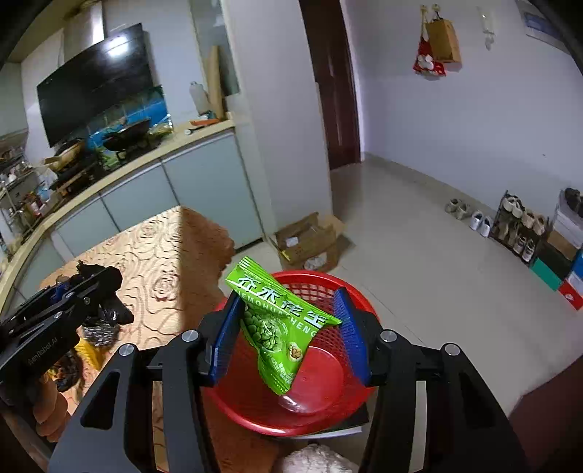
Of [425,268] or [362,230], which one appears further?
[362,230]

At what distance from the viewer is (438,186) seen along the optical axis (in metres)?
1.529

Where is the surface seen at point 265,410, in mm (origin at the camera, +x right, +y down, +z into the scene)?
(-32, 230, 234)

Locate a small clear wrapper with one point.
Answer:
(291, 402)

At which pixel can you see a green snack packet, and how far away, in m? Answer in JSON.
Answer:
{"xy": [280, 327], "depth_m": 0.099}

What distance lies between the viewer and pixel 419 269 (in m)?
1.036

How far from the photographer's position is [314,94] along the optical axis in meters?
0.790

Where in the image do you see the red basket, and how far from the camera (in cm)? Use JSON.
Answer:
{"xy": [321, 385], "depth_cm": 31.6}

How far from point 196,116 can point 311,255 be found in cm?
120.9

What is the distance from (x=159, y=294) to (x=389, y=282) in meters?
1.011

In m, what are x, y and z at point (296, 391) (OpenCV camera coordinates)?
(0.011, 0.257, 0.315)

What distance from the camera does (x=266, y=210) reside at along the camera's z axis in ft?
3.661

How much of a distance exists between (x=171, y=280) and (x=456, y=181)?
6.255 feet

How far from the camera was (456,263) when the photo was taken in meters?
0.996

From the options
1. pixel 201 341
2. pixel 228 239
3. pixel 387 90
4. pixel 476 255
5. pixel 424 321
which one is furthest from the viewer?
pixel 387 90

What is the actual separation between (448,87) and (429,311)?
1494 millimetres

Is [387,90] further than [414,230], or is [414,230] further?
[387,90]

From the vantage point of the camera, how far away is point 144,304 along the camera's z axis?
0.284 metres

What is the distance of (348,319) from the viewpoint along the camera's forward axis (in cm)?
9.0

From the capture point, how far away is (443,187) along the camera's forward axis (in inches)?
58.58
